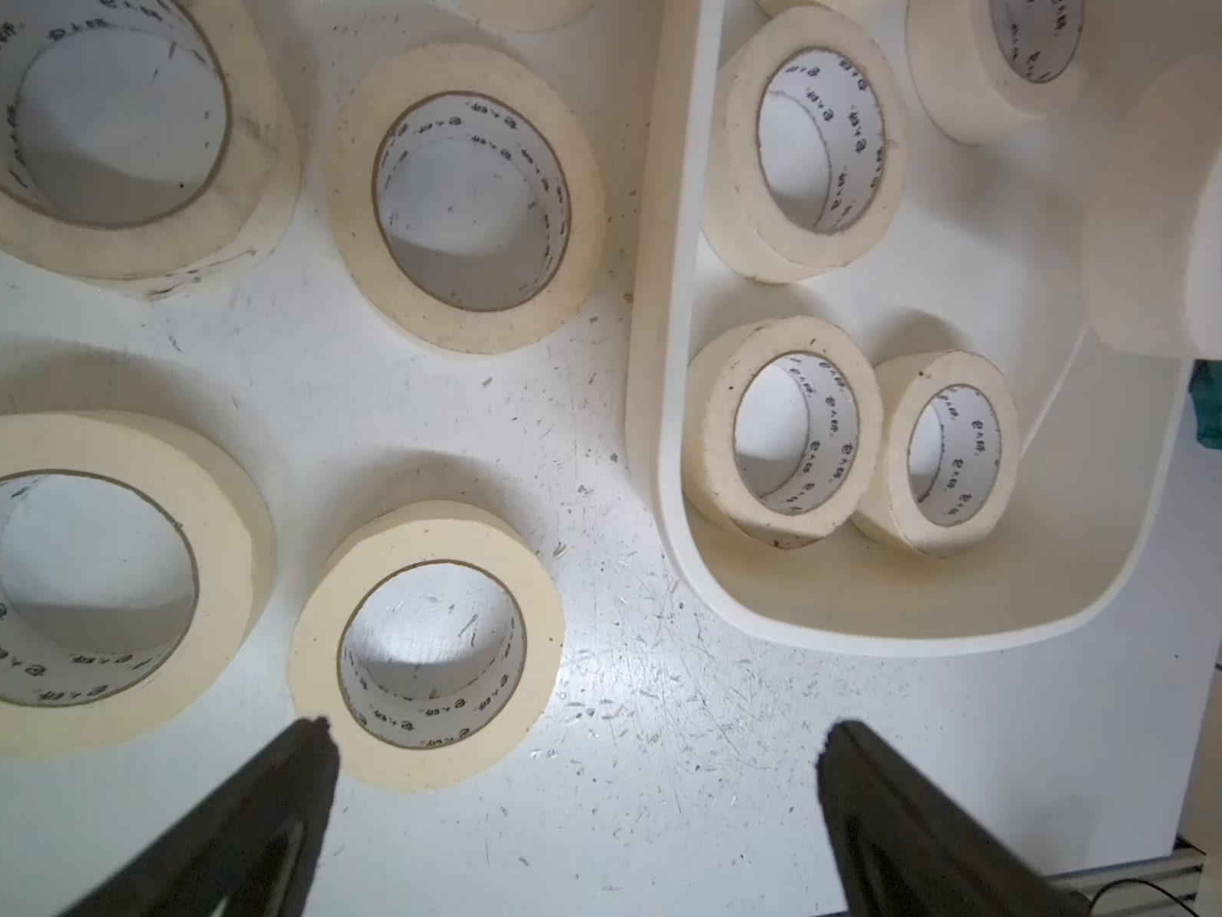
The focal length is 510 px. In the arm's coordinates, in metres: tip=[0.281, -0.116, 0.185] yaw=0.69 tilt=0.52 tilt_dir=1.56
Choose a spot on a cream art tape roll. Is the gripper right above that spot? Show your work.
Cream art tape roll: at (19, 673)
Going straight down, the gripper lands at: (470, 558)
Gap right in the image ≈ -0.161 m
Gap up in the image ≈ -0.029 m
Image right, in the arm's axes = (cos(yaw), sin(yaw)) = (cos(0.69), sin(0.69)) = (0.771, 0.637)
Image up, in the arm's axes = (-sin(yaw), cos(yaw)) = (-0.637, 0.771)
Move = gap right × image right + gap up × image up = -0.161 × (0.771, 0.637) + (-0.029) × (-0.637, 0.771) = (-0.106, -0.125) m
Goal = tip + move = (0.281, -0.116) + (-0.106, -0.125) = (0.175, -0.241) m
Distance to move = √((-0.106)² + (-0.125)²) = 0.164 m
Lined up (within 0.02 m)? 0.164 ≥ 0.02, so no
